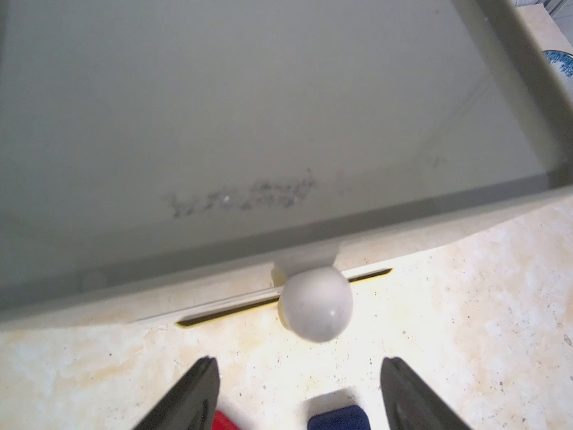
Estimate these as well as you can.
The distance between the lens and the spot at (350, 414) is 21.6 centimetres.
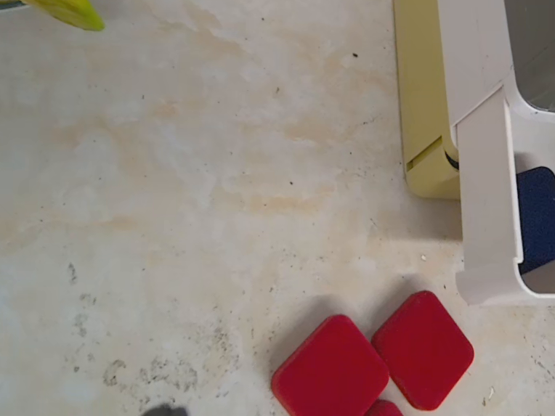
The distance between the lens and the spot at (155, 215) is 32.5 centimetres.
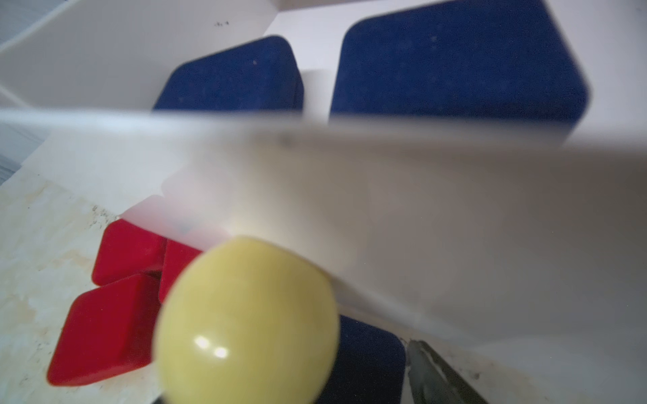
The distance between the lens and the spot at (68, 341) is 13.8 centimetres.
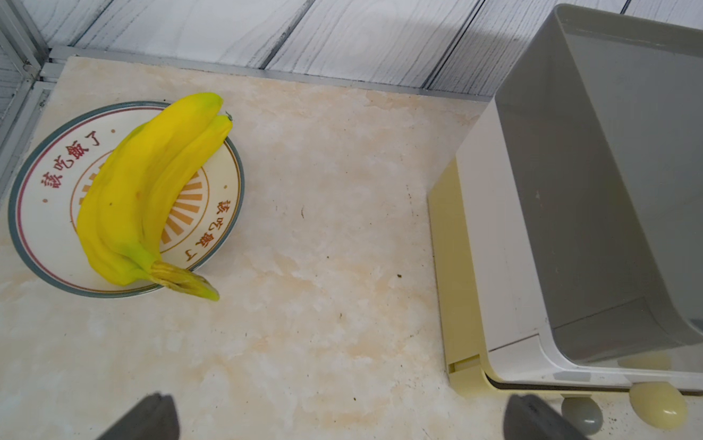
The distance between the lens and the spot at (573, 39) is 23.4 centimetres.
